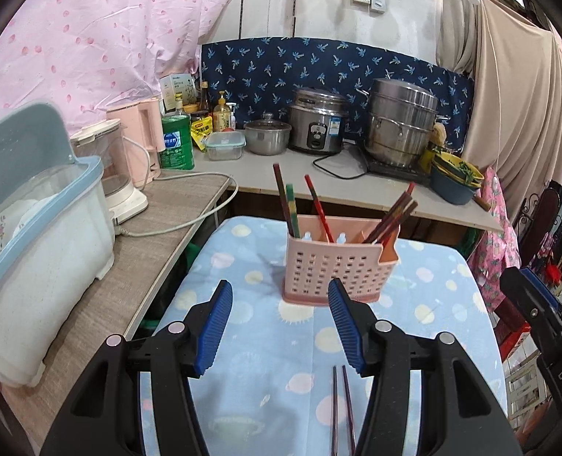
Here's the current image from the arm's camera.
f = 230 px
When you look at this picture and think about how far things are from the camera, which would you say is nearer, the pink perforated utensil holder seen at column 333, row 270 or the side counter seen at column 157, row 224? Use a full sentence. Comparing the pink perforated utensil holder seen at column 333, row 270 and the side counter seen at column 157, row 224, the smaller distance from the camera belongs to the pink perforated utensil holder.
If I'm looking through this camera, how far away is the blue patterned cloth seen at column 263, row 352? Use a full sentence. From the viewpoint of this photo, the blue patterned cloth seen at column 263, row 352 is 30.8 centimetres away.
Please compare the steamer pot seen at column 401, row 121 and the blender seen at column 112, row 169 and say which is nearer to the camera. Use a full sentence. Of the steamer pot seen at column 401, row 121 and the blender seen at column 112, row 169, the lower depth value goes to the blender.
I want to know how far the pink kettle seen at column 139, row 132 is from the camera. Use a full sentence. The pink kettle seen at column 139, row 132 lies at roughly 47.8 centimetres from the camera.
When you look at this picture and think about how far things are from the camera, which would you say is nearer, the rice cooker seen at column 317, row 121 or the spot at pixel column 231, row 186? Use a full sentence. Depth-wise, of the rice cooker seen at column 317, row 121 and the spot at pixel column 231, row 186, the nearer is the spot at pixel column 231, row 186.
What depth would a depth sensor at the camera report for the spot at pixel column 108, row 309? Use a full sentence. The spot at pixel column 108, row 309 lies at roughly 26.1 centimetres from the camera.
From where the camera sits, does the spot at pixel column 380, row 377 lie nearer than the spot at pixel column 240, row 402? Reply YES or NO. YES
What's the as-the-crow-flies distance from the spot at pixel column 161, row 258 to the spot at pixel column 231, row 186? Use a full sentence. As the crow flies, the spot at pixel column 161, row 258 to the spot at pixel column 231, row 186 is 33.7 centimetres.
